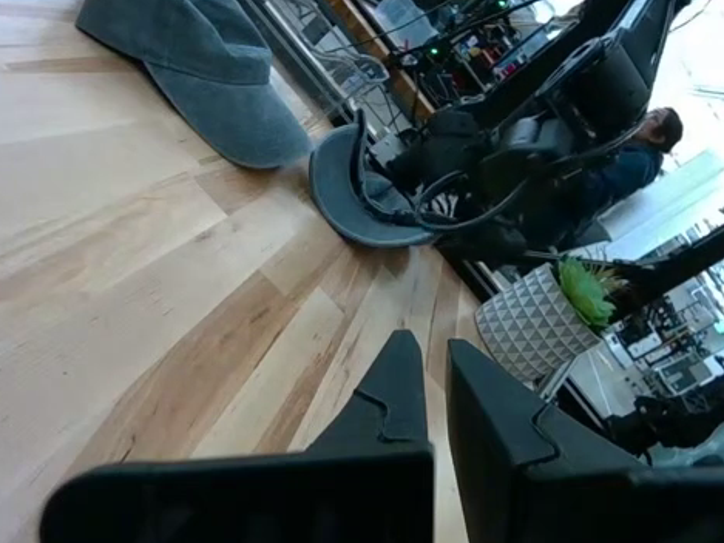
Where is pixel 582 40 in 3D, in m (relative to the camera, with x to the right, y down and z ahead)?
(0.275, -0.287, 0.597)

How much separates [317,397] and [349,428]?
0.29 m

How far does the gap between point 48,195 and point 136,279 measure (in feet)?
0.20

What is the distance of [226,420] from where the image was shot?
0.28m

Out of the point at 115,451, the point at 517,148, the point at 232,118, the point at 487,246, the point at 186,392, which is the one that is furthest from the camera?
the point at 487,246

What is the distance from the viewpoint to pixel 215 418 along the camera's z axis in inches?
10.89

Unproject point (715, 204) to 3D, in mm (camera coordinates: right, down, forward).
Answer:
(3196, -610, 4201)

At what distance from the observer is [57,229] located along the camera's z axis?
0.906 feet

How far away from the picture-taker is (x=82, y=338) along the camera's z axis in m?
0.25

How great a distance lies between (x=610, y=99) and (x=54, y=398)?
45.1 cm

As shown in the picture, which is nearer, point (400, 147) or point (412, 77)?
point (400, 147)

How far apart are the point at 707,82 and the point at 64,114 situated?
5.31 meters

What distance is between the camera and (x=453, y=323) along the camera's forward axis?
64.7 centimetres

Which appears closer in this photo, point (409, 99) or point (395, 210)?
point (395, 210)

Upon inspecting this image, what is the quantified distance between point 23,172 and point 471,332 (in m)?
0.54

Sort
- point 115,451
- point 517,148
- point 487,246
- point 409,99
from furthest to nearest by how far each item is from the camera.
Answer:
point 409,99 > point 487,246 > point 517,148 > point 115,451

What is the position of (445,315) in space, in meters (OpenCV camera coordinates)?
(0.110, 0.058, 0.646)

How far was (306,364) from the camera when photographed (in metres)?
0.36

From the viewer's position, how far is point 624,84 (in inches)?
16.49

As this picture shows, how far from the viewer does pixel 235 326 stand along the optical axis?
334 mm

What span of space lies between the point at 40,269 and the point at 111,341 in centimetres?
4.7

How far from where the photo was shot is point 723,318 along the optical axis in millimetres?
4064

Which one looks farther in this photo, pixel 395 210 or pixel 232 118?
pixel 395 210
